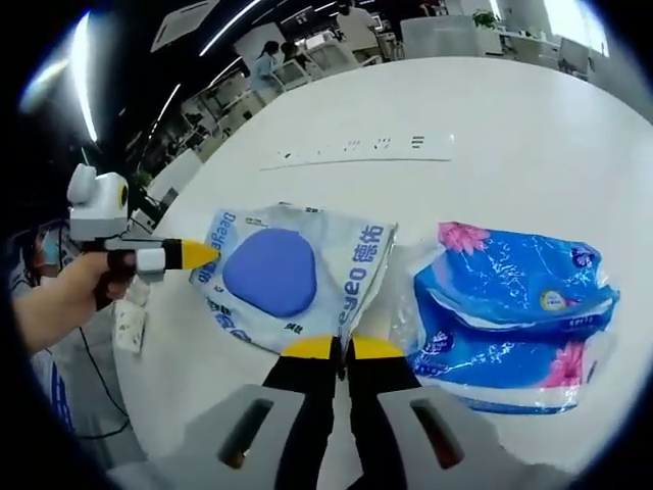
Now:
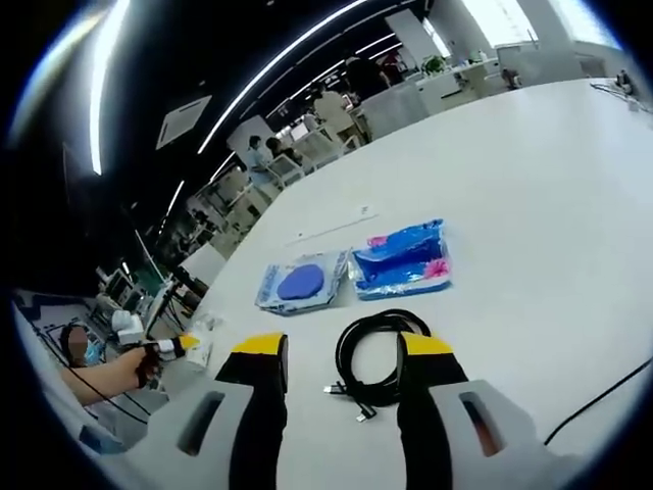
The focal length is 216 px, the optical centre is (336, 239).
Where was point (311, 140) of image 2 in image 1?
[327, 51]
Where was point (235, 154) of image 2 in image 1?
[240, 59]
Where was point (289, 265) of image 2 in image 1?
[252, 219]
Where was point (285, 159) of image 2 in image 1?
[294, 65]
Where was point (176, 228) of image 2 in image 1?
[167, 131]
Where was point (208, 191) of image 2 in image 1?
[206, 95]
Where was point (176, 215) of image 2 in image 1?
[168, 119]
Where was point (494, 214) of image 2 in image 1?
out of view
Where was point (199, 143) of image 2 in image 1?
[202, 45]
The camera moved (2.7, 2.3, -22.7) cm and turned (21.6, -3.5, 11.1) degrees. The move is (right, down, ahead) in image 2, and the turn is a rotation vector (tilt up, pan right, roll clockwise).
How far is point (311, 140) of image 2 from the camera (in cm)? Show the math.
Match in image 1: (327, 51)
Lens distortion: too large to triangulate
Estimated depth ≈ 226.1 cm
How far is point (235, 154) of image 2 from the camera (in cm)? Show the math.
Match in image 1: (240, 59)
Lens distortion: too large to triangulate
Estimated depth ≈ 509.7 cm
